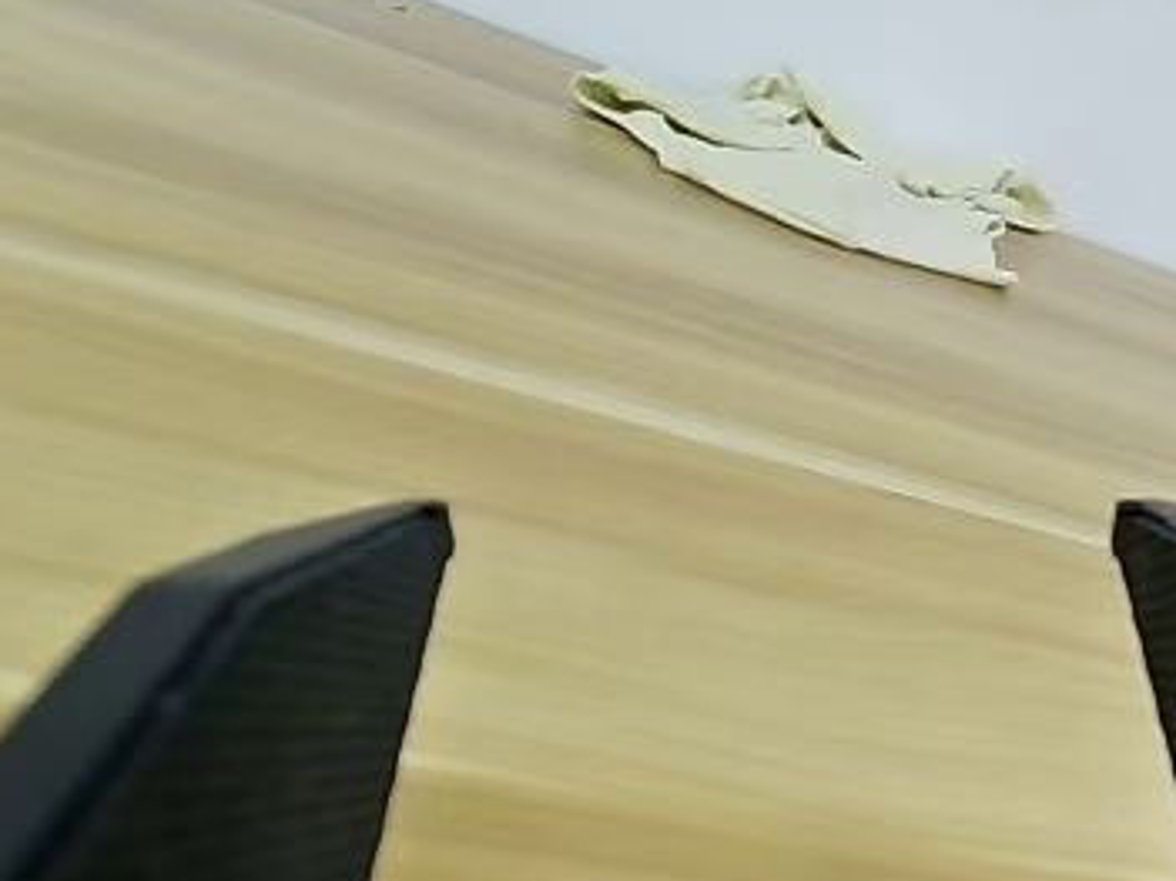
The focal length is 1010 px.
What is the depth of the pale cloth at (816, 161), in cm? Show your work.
Physical size ≈ 23.2 cm
Endpoints: (602, 70), (1003, 241)
Apparent size = √((1003 - 602)² + (241 - 70)²) = 436 px
Distance = focal length × physical size / apparent size = 1010 × 23.2 / 436 = 53.7 cm
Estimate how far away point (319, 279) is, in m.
0.258
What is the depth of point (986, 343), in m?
0.424
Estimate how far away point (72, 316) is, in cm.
20.7
